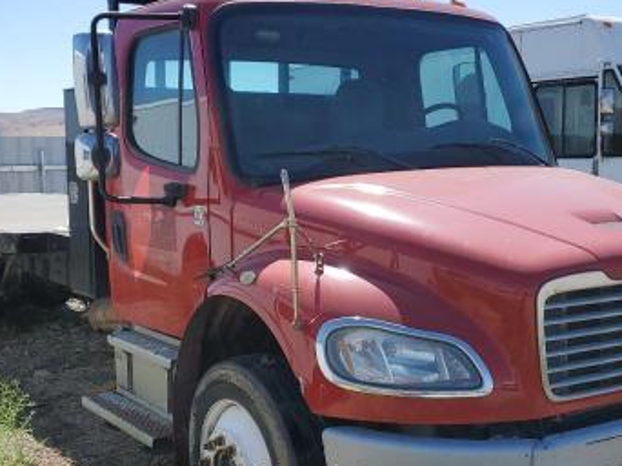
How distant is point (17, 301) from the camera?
851 cm

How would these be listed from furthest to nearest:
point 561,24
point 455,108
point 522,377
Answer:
1. point 561,24
2. point 455,108
3. point 522,377

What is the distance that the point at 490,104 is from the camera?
473 cm

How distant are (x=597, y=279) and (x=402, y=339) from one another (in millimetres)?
710

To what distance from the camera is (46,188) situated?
50.4 ft

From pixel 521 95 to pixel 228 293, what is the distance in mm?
1974

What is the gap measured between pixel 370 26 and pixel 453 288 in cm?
177

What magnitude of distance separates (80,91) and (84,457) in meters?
2.21

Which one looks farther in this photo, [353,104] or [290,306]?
[353,104]

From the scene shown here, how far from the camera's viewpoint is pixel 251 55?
430cm

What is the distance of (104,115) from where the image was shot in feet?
15.7

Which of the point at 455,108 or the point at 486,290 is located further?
the point at 455,108

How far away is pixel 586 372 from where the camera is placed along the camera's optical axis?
3.31 m

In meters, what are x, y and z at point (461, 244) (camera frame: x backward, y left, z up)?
(-3.31, -0.52, -0.04)

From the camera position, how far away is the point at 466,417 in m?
3.11

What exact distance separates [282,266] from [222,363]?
1.63 feet

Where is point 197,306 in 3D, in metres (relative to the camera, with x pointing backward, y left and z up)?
(-4.17, 0.50, -0.32)

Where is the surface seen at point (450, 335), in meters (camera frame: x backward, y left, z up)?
(-3.18, -0.46, -0.34)

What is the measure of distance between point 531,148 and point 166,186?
178 cm

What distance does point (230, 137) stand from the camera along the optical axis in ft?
13.7

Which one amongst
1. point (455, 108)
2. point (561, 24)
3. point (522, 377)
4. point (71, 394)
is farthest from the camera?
point (561, 24)

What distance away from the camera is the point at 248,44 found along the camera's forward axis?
14.1 ft

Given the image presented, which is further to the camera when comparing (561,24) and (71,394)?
(561,24)
